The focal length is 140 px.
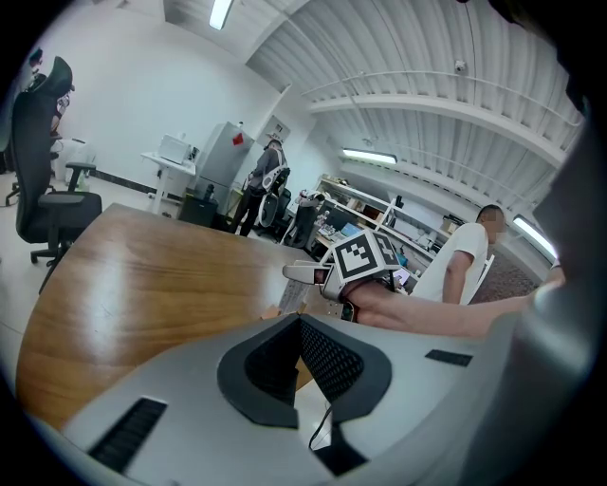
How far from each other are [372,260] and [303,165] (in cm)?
349.2

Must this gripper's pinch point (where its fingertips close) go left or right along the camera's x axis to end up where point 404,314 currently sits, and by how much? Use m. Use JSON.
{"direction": "right", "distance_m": 0.129}

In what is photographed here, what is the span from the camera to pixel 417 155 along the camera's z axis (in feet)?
6.434

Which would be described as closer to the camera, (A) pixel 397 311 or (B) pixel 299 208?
(A) pixel 397 311

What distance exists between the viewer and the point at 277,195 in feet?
6.231

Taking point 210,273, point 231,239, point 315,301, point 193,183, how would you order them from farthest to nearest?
point 193,183, point 231,239, point 315,301, point 210,273

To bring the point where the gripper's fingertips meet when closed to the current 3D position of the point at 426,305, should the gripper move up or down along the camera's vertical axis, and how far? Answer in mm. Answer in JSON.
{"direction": "down", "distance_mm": 35}

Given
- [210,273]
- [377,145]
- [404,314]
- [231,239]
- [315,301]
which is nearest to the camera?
[404,314]

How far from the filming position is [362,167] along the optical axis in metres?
3.482

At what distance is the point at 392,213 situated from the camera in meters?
2.505

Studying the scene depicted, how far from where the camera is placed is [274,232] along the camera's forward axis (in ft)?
11.178

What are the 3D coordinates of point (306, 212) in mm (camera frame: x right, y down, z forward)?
(71, -405, 1994)

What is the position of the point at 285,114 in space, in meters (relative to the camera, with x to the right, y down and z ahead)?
(-0.309, -2.342, 2.135)

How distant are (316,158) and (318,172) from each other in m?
0.378

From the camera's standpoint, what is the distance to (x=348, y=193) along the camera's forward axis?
3526mm

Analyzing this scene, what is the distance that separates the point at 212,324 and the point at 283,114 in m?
3.121

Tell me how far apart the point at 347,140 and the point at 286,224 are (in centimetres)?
252.3

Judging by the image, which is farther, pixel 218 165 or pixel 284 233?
pixel 284 233

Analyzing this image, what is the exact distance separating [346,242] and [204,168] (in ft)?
7.112

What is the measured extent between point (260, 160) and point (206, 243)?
5.388 ft

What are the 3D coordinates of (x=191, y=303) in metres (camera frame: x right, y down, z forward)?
(-0.222, 0.126, 0.233)

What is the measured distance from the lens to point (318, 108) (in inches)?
83.44

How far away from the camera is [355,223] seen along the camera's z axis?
2.494m

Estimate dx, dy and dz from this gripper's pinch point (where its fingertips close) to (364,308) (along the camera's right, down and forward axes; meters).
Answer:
(0.084, 0.047, 0.079)

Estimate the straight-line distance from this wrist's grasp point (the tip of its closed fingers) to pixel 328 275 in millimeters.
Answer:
109

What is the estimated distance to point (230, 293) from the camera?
32.3 cm

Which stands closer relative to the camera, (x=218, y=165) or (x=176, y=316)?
(x=176, y=316)
